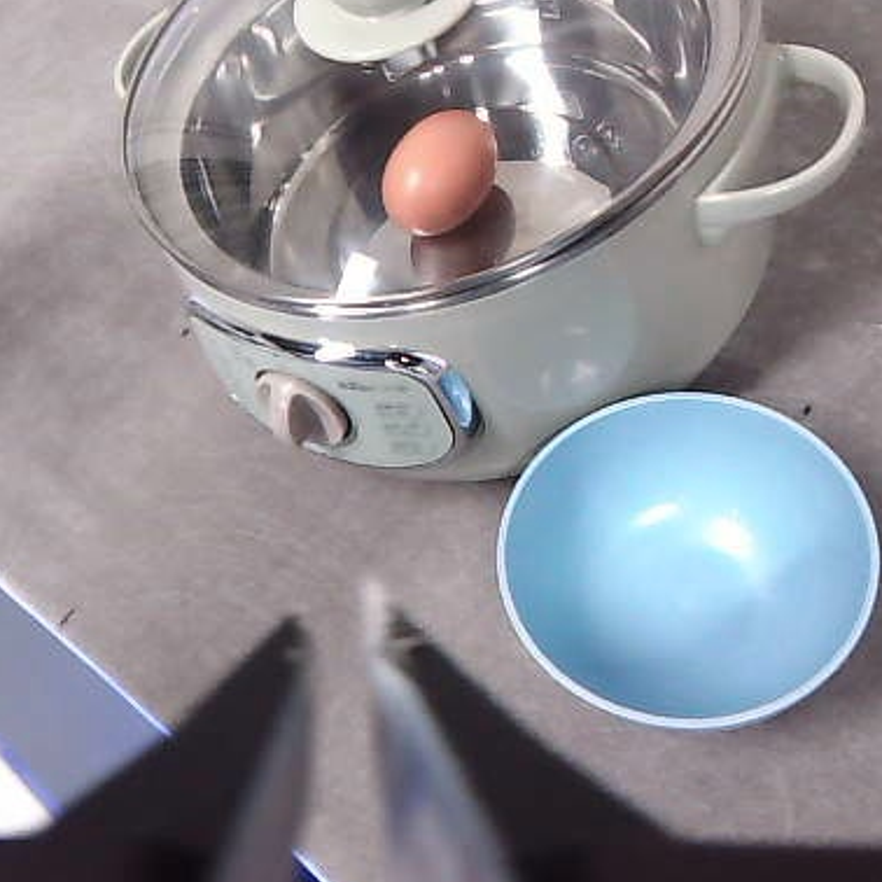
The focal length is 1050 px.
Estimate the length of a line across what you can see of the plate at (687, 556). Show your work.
Physical size ≈ 11.9 cm
Opposite edges: (498, 561), (880, 561)
Size in pixels = 880 - 498 = 382 px
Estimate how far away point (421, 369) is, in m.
0.357
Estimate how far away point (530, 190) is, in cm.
49.8
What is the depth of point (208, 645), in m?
0.444
